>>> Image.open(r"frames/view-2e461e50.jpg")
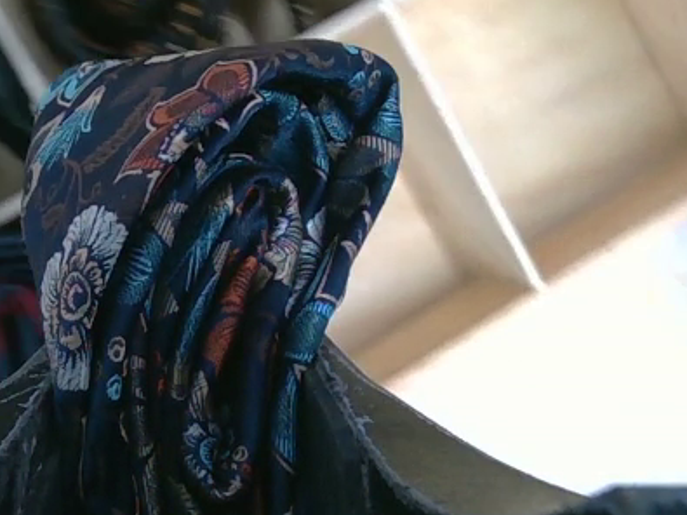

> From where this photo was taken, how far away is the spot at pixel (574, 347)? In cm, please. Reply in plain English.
Around 32.2 cm.
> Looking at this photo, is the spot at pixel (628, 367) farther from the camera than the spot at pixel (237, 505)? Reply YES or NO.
YES
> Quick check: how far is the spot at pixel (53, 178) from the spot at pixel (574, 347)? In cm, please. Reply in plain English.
roughly 25.2 cm
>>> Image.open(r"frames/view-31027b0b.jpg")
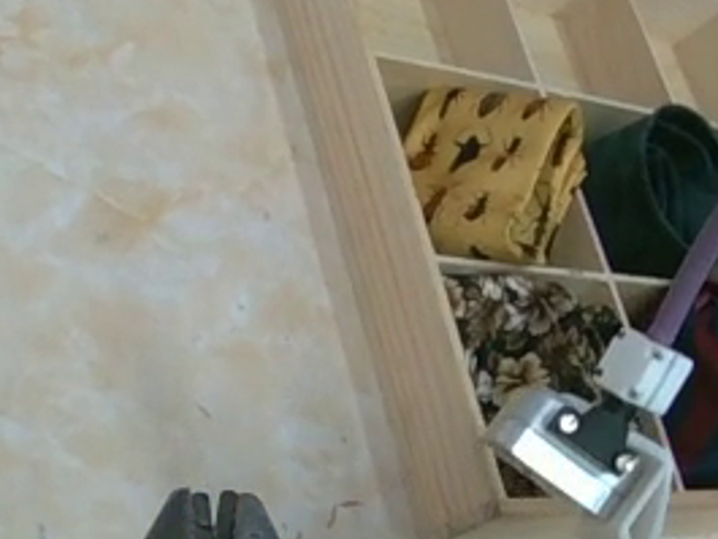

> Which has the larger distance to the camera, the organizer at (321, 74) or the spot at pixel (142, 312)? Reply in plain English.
That's the organizer at (321, 74).
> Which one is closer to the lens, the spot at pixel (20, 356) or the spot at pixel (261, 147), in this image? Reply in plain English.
The spot at pixel (20, 356), by the look of it.
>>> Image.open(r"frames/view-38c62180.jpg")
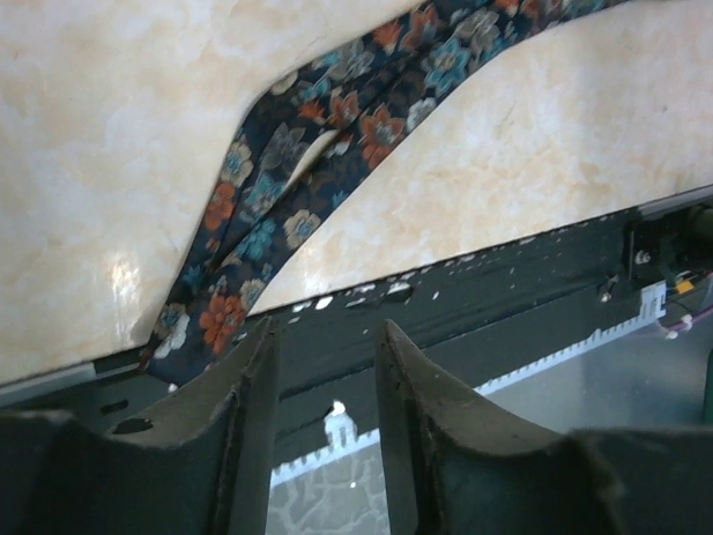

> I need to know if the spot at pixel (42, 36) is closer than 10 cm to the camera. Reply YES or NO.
NO
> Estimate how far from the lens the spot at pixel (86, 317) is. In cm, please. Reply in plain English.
Its depth is about 26.7 cm.
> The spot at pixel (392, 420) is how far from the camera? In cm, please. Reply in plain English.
Roughly 9.8 cm from the viewpoint.
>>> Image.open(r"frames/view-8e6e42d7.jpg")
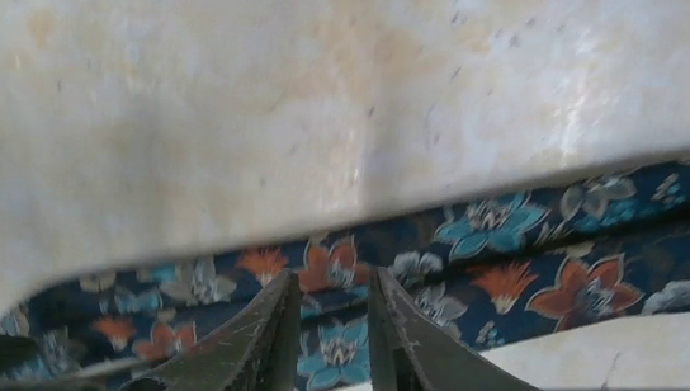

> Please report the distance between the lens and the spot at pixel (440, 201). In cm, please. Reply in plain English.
20.6 cm or so.
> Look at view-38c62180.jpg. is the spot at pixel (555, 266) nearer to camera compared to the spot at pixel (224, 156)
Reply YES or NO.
NO
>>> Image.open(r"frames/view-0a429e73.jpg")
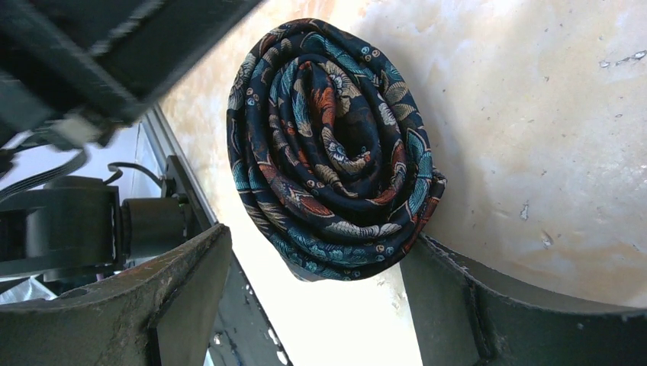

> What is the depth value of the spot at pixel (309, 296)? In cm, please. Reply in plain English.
Estimated at 20.9 cm.
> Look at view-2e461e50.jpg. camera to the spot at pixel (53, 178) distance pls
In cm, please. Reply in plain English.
11.7 cm or so.
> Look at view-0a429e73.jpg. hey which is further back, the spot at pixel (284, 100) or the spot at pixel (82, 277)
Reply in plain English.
It would be the spot at pixel (82, 277).
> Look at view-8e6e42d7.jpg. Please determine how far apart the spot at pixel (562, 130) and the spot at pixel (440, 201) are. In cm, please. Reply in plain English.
I'd say 5.0 cm.
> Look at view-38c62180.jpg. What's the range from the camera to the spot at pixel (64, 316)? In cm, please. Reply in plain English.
The depth is 26.1 cm.
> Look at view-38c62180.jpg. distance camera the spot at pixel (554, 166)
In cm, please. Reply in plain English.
Looks like 41.8 cm.
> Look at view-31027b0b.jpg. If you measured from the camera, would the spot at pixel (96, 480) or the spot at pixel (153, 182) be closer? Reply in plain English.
The spot at pixel (96, 480) is in front.
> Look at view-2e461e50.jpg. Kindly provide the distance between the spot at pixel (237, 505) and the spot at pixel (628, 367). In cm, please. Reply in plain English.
Estimated: 25.4 cm.
